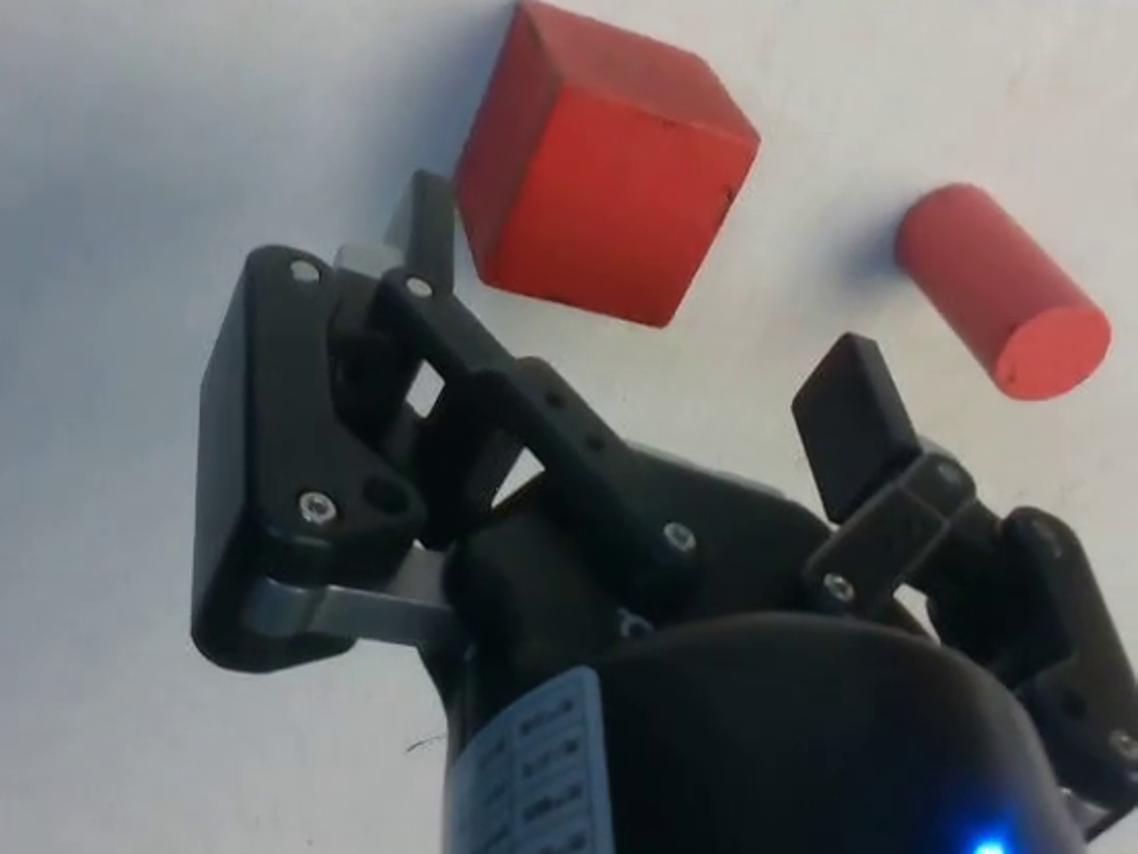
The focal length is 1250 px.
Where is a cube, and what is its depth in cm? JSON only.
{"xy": [603, 161], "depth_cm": 26.7}
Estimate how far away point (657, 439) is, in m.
0.385
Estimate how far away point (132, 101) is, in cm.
29.6
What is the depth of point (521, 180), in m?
0.269
